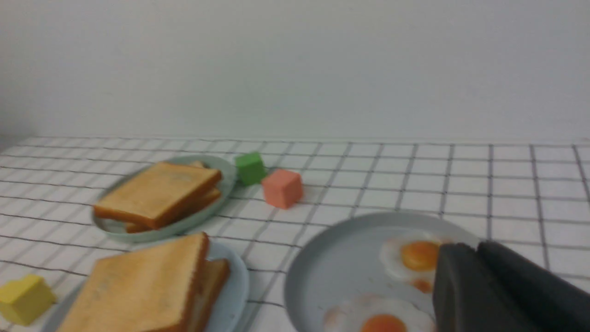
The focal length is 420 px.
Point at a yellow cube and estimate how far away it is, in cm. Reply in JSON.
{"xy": [27, 298], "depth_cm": 41.0}
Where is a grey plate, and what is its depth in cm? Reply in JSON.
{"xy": [337, 271], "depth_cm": 40.4}
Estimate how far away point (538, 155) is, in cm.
52.1
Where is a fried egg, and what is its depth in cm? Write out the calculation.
Position in the image: (371, 314)
Edge pixels: (326, 313), (426, 313)
Span in pixels = 426 - 326 = 100 px
True span ≈ 8.2 cm
Distance from the camera = focal length × true span / span in pixels = 420 × 8.2 / 100 = 34.4 cm
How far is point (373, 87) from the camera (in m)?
0.588
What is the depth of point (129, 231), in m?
0.507
